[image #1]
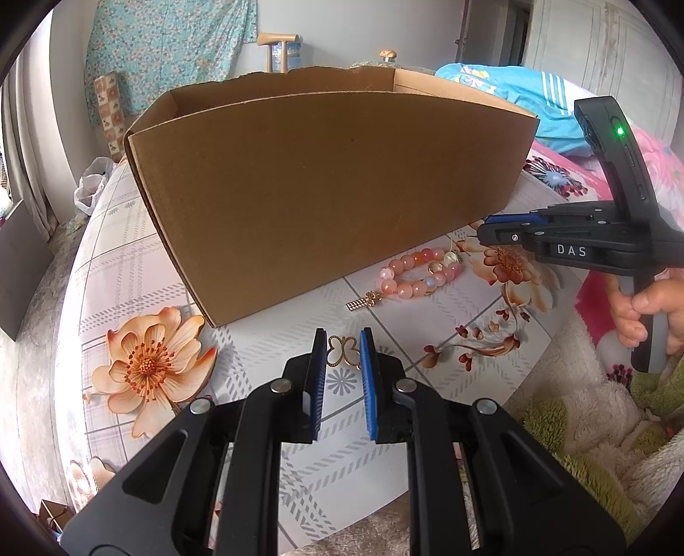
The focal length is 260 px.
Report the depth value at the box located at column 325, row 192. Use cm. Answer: 11.3 centimetres
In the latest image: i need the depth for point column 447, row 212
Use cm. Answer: 18.5 centimetres
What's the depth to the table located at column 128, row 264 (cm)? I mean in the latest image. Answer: 16.2 centimetres
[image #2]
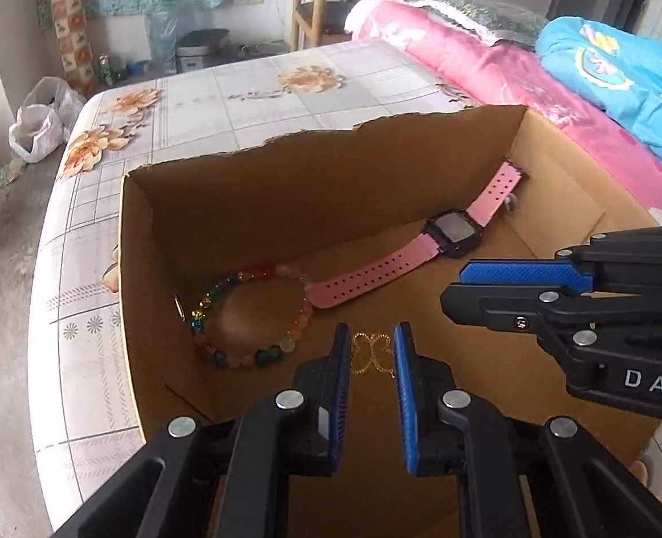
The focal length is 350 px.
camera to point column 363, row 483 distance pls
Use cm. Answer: 17.8 centimetres
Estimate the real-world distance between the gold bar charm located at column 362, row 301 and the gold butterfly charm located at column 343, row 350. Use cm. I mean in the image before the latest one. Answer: 3.4 centimetres
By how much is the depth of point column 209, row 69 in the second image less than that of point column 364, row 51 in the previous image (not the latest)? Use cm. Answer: 121.3 centimetres
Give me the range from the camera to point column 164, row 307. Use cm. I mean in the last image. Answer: 16.9 centimetres
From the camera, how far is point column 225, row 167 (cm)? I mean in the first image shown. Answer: 8.1 centimetres
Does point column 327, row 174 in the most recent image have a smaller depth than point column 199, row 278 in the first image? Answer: Nope
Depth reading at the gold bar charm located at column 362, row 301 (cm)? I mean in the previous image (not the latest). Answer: 15.8 centimetres
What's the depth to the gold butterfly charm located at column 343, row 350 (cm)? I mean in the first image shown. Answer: 13.7 centimetres
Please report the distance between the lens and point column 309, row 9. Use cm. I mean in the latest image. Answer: 97.2 centimetres
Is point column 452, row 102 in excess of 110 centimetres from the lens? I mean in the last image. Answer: Nope
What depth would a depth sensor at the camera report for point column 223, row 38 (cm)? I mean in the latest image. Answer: 131.7 centimetres
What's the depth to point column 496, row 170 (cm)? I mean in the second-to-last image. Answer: 17.8 centimetres
